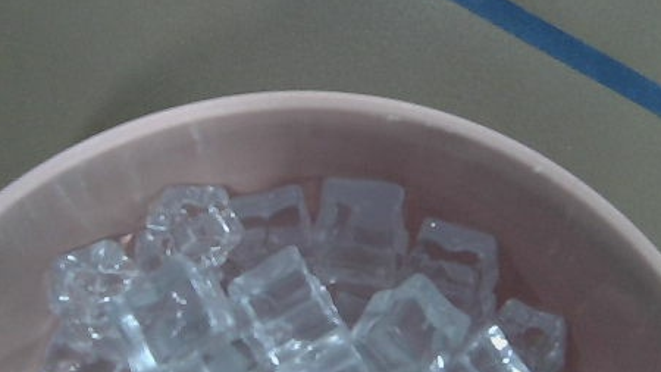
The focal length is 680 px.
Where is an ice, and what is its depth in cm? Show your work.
Pixel: (533, 333)
Edges: (514, 299), (562, 368)
Size in pixels = √((562 - 514)² + (368 - 299)²) = 84 px
Real size ≈ 2.3 cm
Distance = focal length · real size / size in pixels = 680 · 2.3 / 84 = 18.6 cm
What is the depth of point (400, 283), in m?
0.18
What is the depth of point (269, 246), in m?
0.18
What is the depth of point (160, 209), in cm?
18.3
